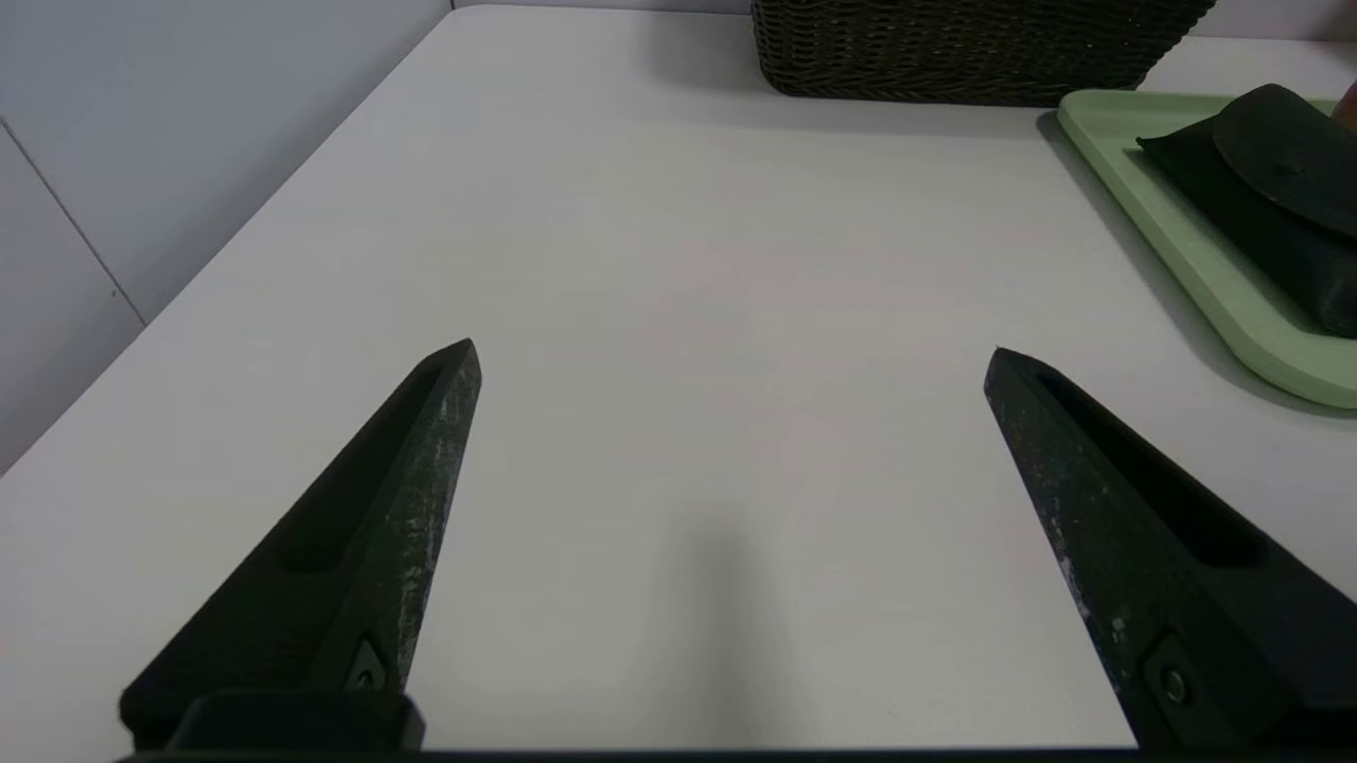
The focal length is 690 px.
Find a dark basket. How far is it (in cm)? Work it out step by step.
Pixel: (958, 51)
Edges: (758, 52), (1164, 52)
Span in the image = 1164 - 758 = 406 px
Real span ≈ 23.7 cm
Distance from the camera = focal length · real span / span in the image = 690 · 23.7 / 406 = 40.3 cm
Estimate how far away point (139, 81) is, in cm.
27.6
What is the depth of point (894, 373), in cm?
25.5
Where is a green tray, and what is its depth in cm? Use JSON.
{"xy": [1302, 358], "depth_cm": 26.3}
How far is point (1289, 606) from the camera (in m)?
0.069
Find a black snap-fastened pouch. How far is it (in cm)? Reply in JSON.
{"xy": [1259, 162], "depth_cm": 31.5}
